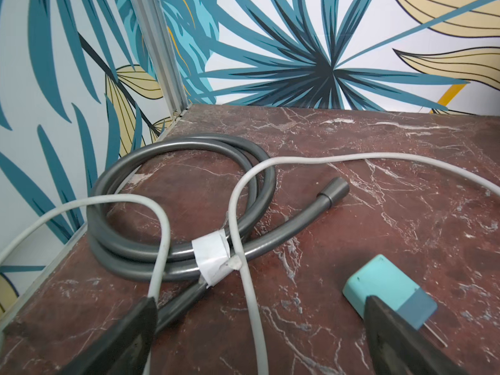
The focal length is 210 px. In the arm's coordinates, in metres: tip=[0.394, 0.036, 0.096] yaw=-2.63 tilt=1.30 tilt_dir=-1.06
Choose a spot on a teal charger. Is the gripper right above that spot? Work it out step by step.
Teal charger: pixel (380, 279)
Spot straight below the gripper: (259, 345)
Gap right in the picture ~ 0.090 m
Gap up in the picture ~ 0.036 m
Picture right, in the arm's axes = (cos(yaw), sin(yaw)) = (cos(-2.63), sin(-2.63)) = (-0.872, -0.490)
Picture up, in the arm's axes = (-sin(yaw), cos(yaw)) = (0.490, -0.872)
Move = gap right * picture right + gap up * picture up = 0.090 * (-0.872, -0.490) + 0.036 * (0.490, -0.872) = (-0.061, -0.075) m
New position = tip + move = (0.394, 0.036) + (-0.061, -0.075) = (0.333, -0.039) m
Length of the move = sqrt((-0.061)**2 + (-0.075)**2) = 0.097 m
Lined up (within 0.02 m)? 0.097 >= 0.02, so no
